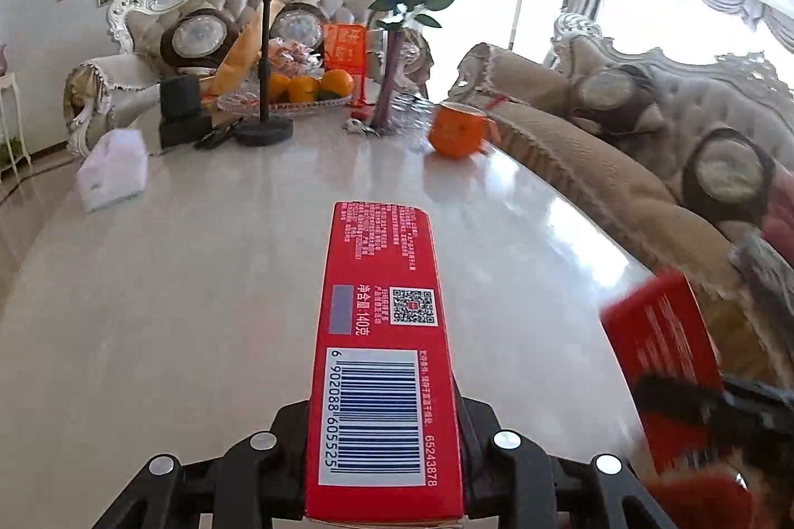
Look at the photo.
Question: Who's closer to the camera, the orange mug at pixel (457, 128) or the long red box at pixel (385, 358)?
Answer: That's the long red box.

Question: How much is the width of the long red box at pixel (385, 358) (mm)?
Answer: I'd say 34 mm.

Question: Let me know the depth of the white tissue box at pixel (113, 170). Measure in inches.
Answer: Maybe 12.3 in.

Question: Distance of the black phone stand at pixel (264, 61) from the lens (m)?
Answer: Depth: 0.451 m.

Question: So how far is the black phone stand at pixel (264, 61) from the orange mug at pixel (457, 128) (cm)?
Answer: Roughly 34.0 cm in a straight line.

